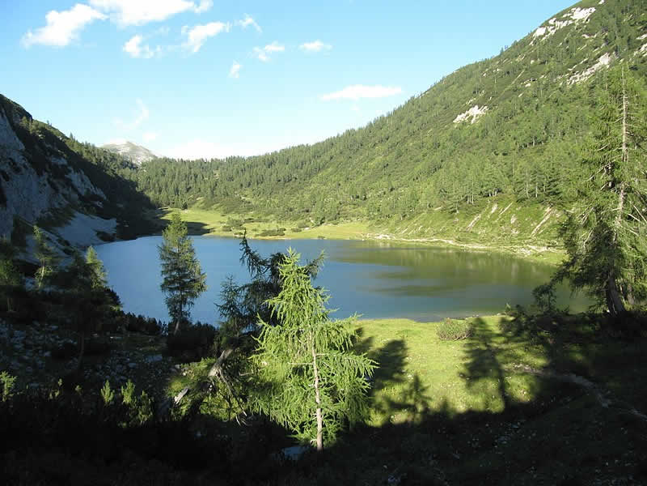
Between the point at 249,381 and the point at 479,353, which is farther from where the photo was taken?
the point at 479,353

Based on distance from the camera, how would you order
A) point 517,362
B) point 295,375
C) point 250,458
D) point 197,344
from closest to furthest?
point 250,458 → point 295,375 → point 517,362 → point 197,344

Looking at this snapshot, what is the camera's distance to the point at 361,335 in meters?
34.4

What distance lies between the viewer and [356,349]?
29359 millimetres

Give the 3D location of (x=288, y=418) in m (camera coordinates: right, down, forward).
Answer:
(-1.33, 6.62, 13.25)

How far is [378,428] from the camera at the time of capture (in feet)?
58.9

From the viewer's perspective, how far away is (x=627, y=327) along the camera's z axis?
21.8 m

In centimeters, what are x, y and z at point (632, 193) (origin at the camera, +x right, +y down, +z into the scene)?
(1899, -301, 2158)

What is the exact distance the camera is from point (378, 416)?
1870cm

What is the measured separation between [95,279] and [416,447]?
34.8m

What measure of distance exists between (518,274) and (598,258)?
196 feet

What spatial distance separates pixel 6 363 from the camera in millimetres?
18656

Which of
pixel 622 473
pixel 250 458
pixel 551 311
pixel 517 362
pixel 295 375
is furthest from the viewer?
pixel 551 311

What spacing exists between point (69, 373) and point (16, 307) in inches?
409

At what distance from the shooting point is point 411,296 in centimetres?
6112

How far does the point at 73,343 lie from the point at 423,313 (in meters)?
42.1

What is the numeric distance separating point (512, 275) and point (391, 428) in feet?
222

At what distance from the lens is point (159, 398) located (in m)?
19.3

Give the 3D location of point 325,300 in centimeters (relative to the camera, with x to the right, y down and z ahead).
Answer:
(8, 213, 1309)

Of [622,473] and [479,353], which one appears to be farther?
[479,353]

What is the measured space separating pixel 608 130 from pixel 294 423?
25.4 m

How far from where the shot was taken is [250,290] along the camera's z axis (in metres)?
15.2

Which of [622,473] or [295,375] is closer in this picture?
[622,473]
